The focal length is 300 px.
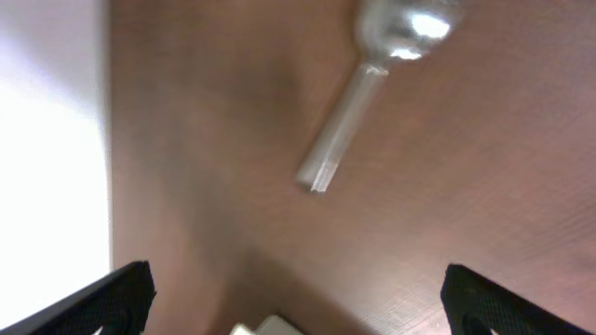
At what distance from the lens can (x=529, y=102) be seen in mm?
159

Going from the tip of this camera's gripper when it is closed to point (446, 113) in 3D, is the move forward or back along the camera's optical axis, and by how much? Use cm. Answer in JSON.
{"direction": "forward", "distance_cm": 8.6}

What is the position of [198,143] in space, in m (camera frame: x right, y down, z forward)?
(-0.095, -0.022, 0.296)

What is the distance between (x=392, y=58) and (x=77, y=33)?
0.886 ft

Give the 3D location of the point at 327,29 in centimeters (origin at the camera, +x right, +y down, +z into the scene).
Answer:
(2.0, -8.7, 19.1)

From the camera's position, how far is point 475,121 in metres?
0.176

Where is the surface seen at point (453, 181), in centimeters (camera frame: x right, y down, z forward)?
(10.3, 1.0, 19.7)

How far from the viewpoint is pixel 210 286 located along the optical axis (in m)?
0.417

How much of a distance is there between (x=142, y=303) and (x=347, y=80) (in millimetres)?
168

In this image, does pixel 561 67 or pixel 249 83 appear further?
pixel 249 83

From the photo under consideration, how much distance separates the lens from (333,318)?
0.322 meters

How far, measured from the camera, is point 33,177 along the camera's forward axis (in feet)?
1.024

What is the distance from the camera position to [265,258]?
33.0 cm

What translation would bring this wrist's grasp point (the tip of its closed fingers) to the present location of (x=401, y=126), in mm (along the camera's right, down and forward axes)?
(70, -61, 102)

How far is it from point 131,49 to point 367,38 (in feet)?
0.728

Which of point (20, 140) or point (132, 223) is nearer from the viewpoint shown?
point (20, 140)

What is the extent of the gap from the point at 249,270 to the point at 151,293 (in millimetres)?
273

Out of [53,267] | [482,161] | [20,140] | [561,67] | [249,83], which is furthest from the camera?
[53,267]

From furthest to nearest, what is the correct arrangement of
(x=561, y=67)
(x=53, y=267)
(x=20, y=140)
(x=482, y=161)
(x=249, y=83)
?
(x=53, y=267) > (x=20, y=140) > (x=249, y=83) > (x=482, y=161) > (x=561, y=67)

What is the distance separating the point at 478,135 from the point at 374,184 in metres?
0.076

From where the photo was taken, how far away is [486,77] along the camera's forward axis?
0.163 metres

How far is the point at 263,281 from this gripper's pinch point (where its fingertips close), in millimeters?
278

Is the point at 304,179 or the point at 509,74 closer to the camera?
the point at 509,74

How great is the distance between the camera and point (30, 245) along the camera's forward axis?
36.4 cm

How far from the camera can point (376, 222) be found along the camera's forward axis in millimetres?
240

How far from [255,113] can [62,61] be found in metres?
0.185

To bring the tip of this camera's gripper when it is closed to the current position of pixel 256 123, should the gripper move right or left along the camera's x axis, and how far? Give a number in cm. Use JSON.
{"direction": "left", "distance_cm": 3.2}
